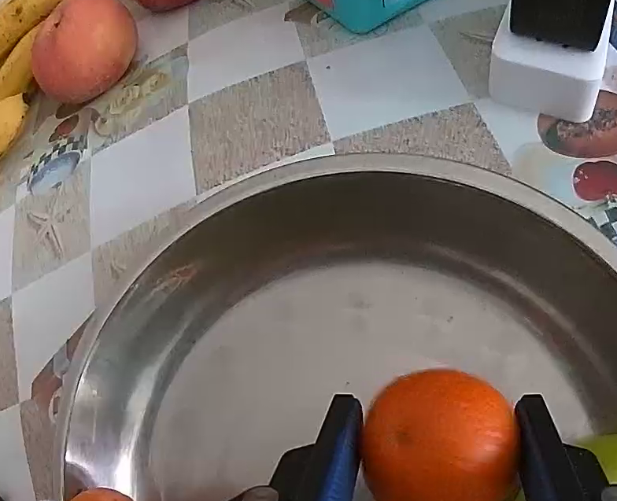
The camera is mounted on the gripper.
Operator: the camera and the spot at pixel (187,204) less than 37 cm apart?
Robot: yes
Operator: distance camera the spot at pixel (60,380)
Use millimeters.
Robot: approximately 213 mm
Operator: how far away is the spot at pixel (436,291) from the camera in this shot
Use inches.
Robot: approximately 6.7 in
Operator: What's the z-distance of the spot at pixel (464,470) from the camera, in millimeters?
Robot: approximately 90 mm
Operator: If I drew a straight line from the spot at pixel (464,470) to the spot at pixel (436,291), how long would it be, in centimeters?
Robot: approximately 8.9 cm
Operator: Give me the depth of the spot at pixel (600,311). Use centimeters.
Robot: approximately 13.3 cm
